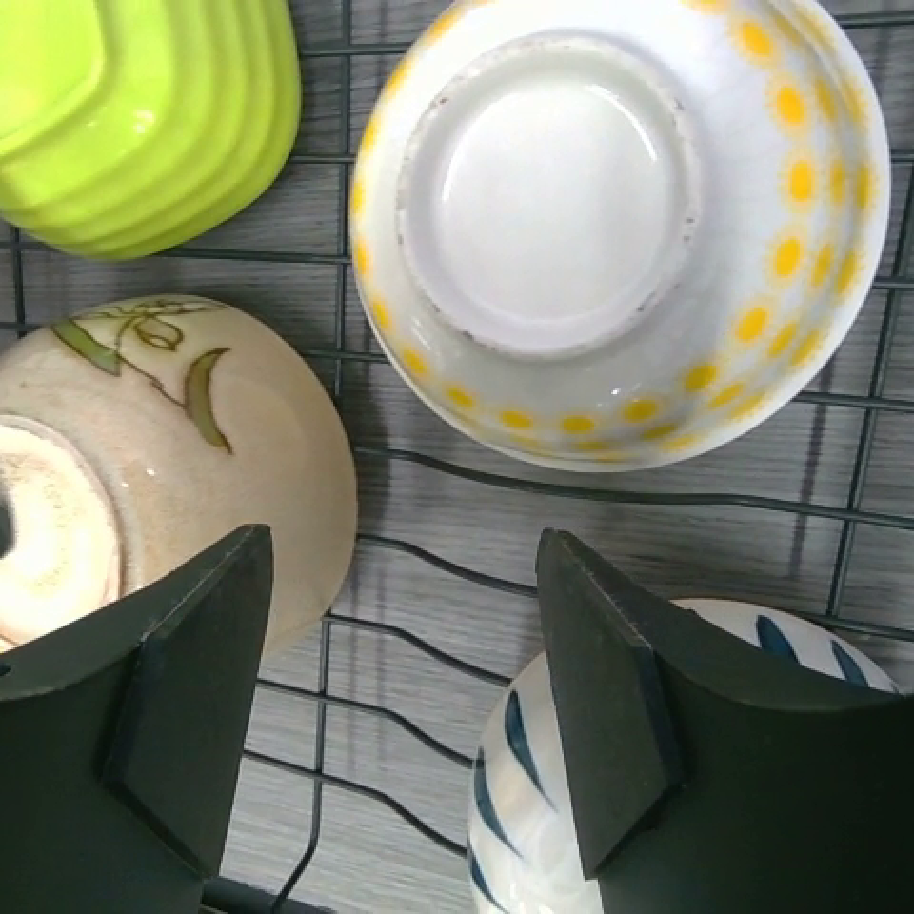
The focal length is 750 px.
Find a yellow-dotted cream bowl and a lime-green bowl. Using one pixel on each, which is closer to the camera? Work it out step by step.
Yellow-dotted cream bowl: pixel (621, 200), depth ≈ 12.3 cm
Lime-green bowl: pixel (117, 124), depth ≈ 15.7 cm
Compare the depths: 12.3 < 15.7
Closer: yellow-dotted cream bowl
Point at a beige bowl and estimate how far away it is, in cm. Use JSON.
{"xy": [147, 427], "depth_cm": 16.5}
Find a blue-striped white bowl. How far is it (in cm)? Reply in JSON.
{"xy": [522, 857], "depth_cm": 14.6}
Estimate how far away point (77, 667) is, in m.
0.076
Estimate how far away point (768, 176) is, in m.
0.117
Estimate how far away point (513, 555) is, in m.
0.221
